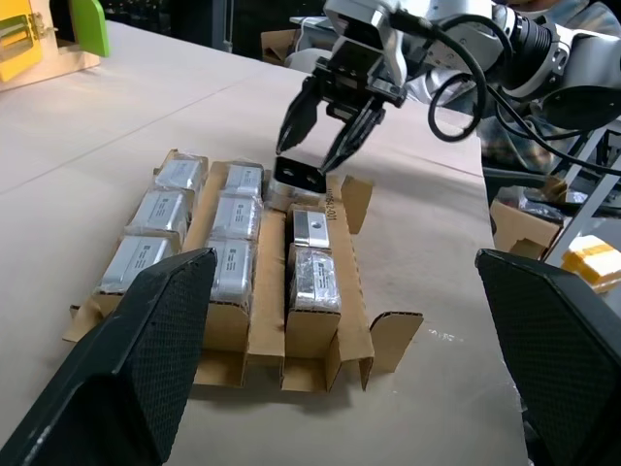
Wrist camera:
- How far away from the viewer does point (484, 452) sit? Tell me briefly.
- The distance from the camera to point (484, 452) is 0.181 m.
- Compute the depth of point (190, 353) in camera coordinates. Tell me briefly.
- From where the picture was taken, point (190, 353) is about 0.084 m away.
- distance camera point (389, 225)
Tell me briefly.
- The camera is separated from point (389, 225) by 0.334 m.
